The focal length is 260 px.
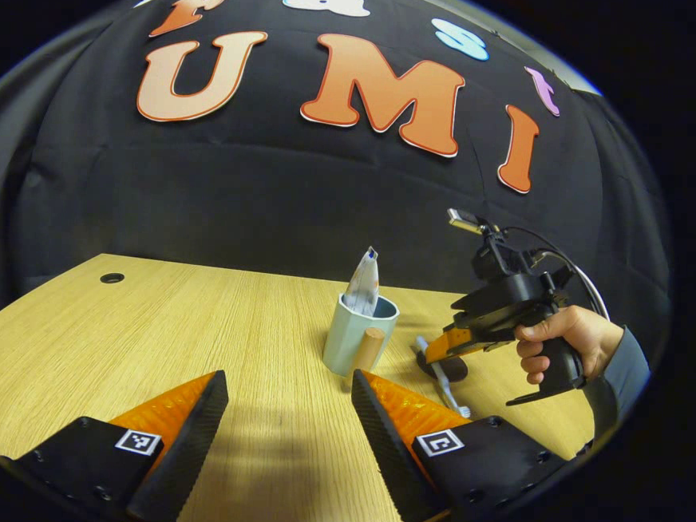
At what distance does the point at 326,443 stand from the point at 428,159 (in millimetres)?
614

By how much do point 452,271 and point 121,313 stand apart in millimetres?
766

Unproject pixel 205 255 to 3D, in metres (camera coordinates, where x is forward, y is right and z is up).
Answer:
(0.525, -0.327, 0.020)

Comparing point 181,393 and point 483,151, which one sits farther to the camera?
point 483,151

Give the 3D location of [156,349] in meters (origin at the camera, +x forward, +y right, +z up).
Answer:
(0.241, -0.241, -0.129)

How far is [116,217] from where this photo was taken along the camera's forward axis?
1.396ft

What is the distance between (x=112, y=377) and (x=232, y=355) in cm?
16.3

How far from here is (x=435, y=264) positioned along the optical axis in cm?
65.8

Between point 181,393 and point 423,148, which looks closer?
point 181,393

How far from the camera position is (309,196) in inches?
20.56

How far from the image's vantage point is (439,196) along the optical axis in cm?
57.8

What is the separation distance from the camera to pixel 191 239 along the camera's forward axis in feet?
1.644

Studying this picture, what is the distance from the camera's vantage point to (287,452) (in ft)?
0.550

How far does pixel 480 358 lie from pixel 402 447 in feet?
1.432

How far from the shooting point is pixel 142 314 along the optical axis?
0.296m

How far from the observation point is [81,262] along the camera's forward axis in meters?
0.432

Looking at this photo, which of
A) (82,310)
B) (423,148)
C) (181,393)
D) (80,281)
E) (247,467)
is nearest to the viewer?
(181,393)

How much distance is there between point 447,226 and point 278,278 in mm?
444

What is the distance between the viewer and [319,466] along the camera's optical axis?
160mm

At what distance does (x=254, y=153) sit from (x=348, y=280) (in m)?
0.397

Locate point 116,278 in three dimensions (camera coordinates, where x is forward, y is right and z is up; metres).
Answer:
(0.366, -0.470, -0.032)

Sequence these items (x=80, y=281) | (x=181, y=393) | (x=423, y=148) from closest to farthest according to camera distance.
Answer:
(x=181, y=393) < (x=80, y=281) < (x=423, y=148)

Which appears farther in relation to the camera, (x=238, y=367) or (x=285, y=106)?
(x=285, y=106)
